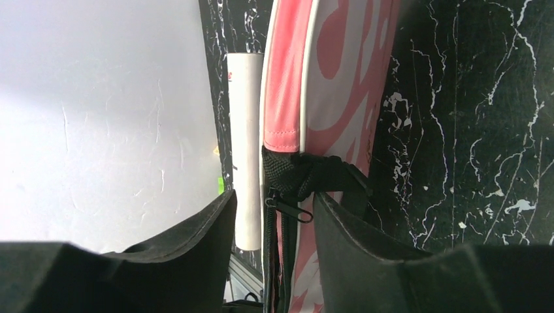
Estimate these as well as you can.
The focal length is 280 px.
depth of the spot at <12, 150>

approximately 566 millimetres

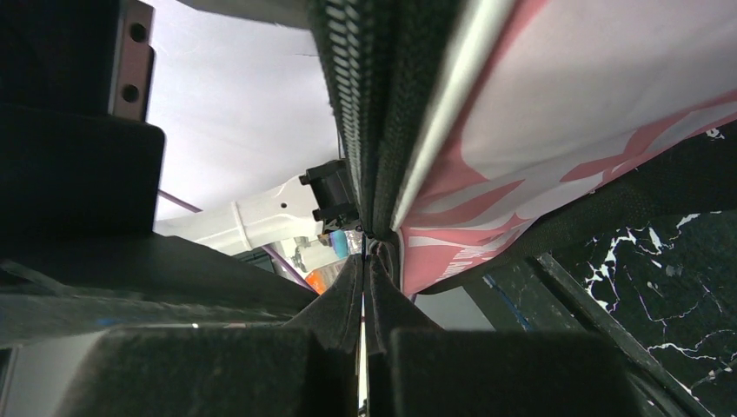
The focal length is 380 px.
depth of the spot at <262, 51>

approximately 618 millimetres

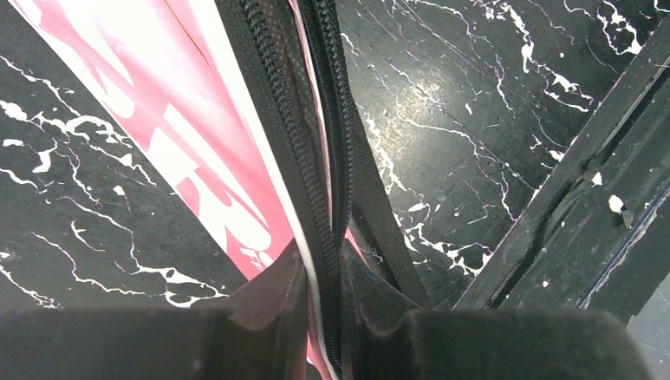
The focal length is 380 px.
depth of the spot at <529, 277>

approximately 317 millimetres

